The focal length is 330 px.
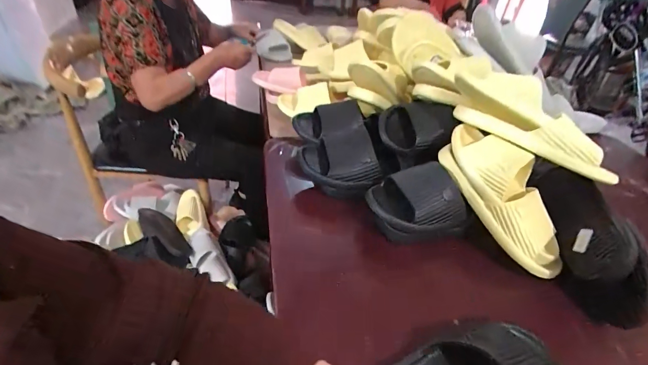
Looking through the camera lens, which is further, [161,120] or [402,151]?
[161,120]

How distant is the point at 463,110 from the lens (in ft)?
1.888

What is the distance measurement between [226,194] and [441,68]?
136.3cm

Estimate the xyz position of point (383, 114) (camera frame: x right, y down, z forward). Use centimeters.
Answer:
(11.7, -13.2, 64.1)

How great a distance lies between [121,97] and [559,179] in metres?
1.184

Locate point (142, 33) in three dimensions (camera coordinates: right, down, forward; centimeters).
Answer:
(-47.1, -38.6, 85.2)

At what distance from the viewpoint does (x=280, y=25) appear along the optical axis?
3.796 ft

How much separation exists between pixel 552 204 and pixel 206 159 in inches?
39.46

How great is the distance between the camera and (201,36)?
3.925 feet

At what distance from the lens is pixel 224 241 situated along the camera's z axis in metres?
1.203

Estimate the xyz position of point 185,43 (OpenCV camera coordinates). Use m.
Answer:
(-0.452, -0.454, 1.074)

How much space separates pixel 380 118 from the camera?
0.632m

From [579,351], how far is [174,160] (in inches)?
44.61

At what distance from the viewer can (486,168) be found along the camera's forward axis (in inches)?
20.24

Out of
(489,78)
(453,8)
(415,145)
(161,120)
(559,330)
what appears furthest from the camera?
(453,8)

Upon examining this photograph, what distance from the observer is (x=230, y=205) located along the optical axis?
161.5 centimetres

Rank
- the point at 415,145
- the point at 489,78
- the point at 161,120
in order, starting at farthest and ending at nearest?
the point at 161,120, the point at 415,145, the point at 489,78

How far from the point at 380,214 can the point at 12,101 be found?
8.001 feet

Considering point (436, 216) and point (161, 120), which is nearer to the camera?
point (436, 216)

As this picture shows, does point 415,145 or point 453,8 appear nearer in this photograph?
point 415,145

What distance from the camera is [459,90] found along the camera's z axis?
56.8 cm

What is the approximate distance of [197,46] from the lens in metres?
1.176

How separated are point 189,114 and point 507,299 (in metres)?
0.968
